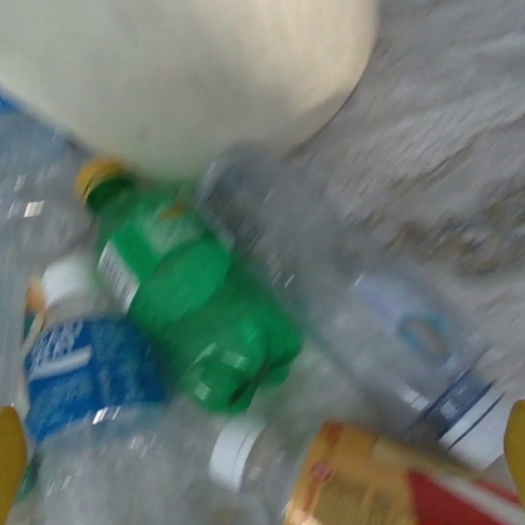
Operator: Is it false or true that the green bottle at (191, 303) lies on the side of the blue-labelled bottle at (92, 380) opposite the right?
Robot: false
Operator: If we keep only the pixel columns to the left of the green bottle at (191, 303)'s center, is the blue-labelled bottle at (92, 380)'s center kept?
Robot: yes
